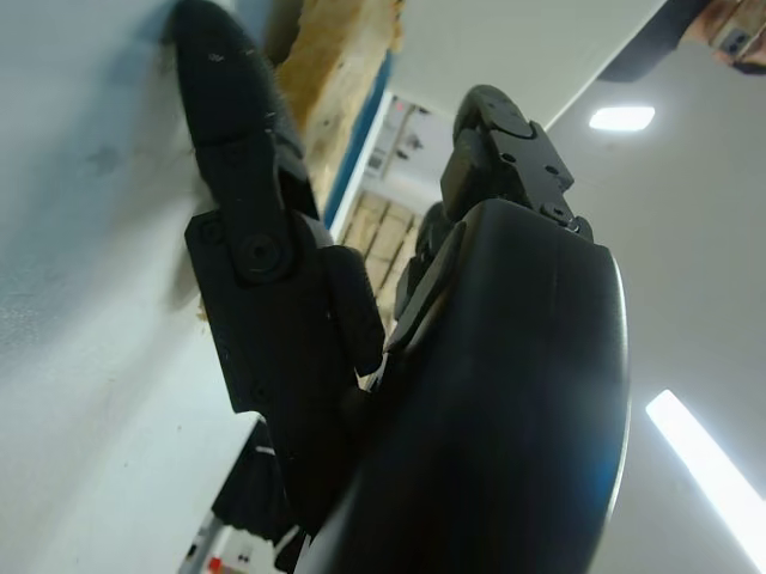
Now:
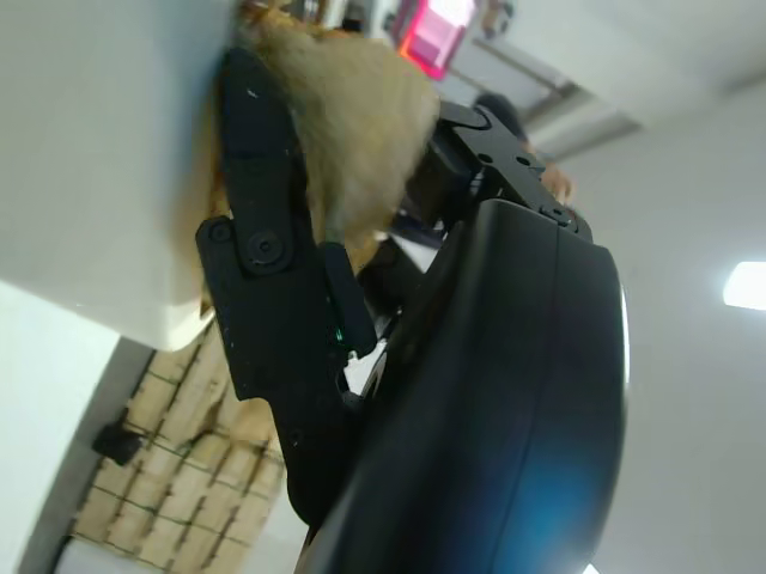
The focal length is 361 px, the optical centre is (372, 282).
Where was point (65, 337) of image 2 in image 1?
[358, 173]
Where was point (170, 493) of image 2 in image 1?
hidden
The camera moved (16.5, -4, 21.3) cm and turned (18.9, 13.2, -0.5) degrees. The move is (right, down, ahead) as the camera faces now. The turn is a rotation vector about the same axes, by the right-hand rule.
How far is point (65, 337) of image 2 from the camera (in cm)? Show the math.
Match in image 1: (358, 173)
Lens distortion: small
With the camera's turn undone = (358, 173) rotated by (-18.9, -13.2, 0.5) degrees = (275, 294)
Shift in x = 275 − 65 = 210 px
Pixels from centre = 275 − 372 = -97 px
Depth = (focal length × move right − pixels from centre × move ahead) ÷ shift = (361 × 16.5 − (-97) × 21.3) ÷ 210 = (5956.5 − (-2066.1)) ÷ 210 = 8022.6 ÷ 210 = 38.2 cm
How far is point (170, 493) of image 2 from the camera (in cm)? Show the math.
Match in image 1: hidden, so can't triangulate
Depth ≈ 314.1 cm
